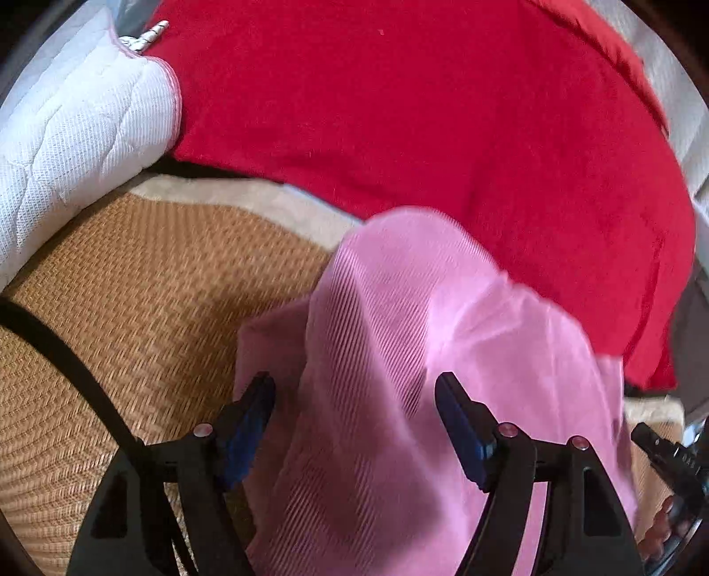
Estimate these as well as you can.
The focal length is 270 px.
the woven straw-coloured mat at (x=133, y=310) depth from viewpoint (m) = 0.127
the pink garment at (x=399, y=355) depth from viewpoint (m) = 0.115
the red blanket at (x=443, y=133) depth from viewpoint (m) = 0.275
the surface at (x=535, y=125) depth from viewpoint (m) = 0.246
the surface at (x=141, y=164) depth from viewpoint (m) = 0.174
